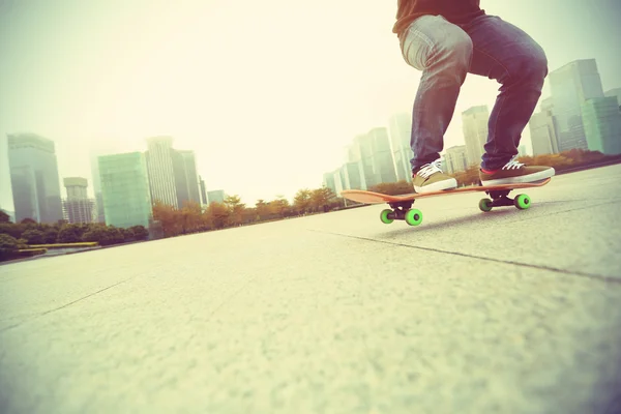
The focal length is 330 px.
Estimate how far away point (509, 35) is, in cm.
124.5
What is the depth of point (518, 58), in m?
1.204
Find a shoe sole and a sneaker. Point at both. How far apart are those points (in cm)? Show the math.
Shoe sole: at (521, 178), depth: about 126.0 cm
Sneaker: at (515, 174), depth: about 127.1 cm
Gap across the image: about 2.1 cm
Depth gap = 127.1 - 126.0 = 1.1 cm
Straight-line distance = sqrt(gap across the image^2 + depth gap^2) = sqrt(2.1^2 + 1.1^2) = 2.4 cm
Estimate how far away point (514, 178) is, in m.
1.267
